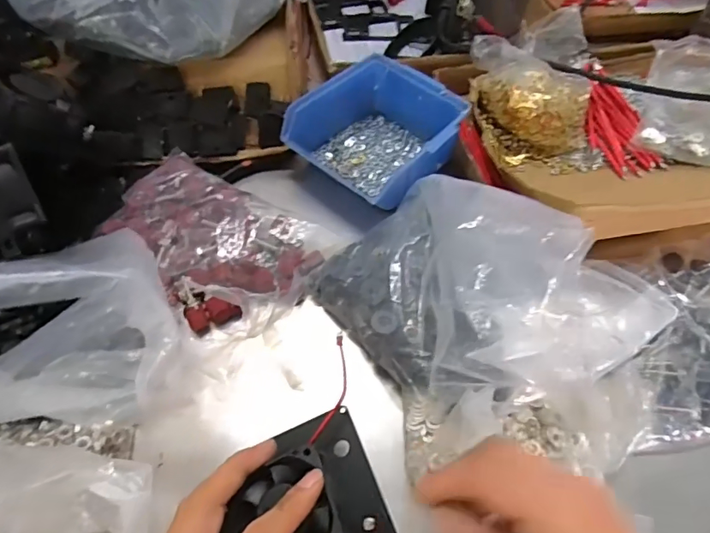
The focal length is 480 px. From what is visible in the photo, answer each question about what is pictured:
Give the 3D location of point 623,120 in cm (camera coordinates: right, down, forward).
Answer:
(26.9, -14.6, 48.4)

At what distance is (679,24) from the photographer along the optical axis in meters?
0.574

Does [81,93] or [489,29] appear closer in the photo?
[81,93]

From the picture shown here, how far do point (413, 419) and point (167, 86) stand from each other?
373mm

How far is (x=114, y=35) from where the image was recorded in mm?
433

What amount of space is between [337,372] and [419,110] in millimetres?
270

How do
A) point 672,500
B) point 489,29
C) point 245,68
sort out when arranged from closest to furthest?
point 672,500 → point 245,68 → point 489,29

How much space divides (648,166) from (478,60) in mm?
195

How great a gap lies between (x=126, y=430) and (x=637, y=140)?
1.664 feet

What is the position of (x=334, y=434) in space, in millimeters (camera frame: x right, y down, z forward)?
(-14, 110, 315)

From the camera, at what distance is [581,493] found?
221 mm

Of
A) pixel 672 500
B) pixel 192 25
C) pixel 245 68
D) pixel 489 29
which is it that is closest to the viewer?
pixel 672 500

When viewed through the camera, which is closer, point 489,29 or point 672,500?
point 672,500

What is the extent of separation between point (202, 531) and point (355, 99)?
0.399 m

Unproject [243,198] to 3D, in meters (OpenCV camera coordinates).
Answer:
(-0.097, -0.059, 0.419)

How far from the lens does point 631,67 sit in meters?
0.527

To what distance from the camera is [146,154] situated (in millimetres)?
471

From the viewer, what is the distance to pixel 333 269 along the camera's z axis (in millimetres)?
384

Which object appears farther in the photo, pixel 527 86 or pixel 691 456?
pixel 527 86

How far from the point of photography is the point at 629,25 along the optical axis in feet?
1.920

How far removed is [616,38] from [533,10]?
110 millimetres

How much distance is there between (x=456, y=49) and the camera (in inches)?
22.43

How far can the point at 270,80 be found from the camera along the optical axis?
0.480m
